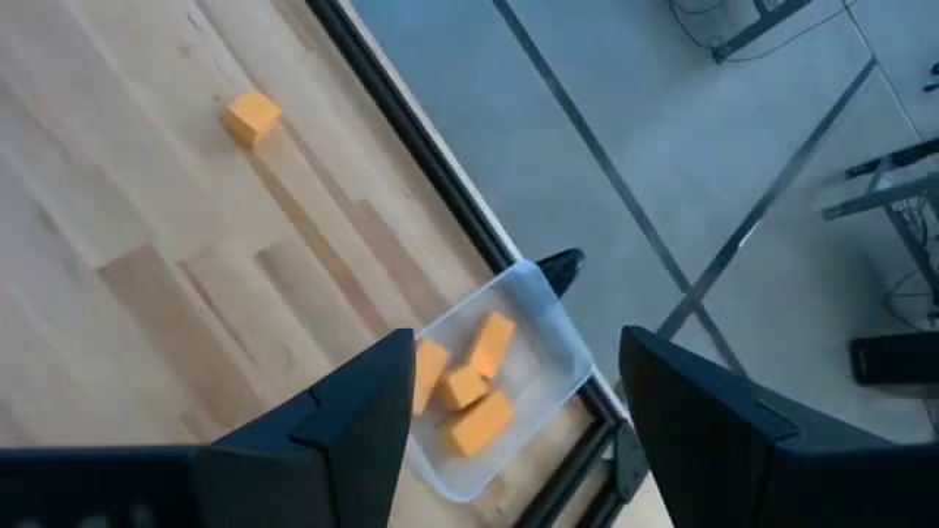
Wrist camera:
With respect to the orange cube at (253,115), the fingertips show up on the right side of the frame.
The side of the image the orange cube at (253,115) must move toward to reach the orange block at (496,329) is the right.
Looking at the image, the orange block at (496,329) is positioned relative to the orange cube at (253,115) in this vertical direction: down.
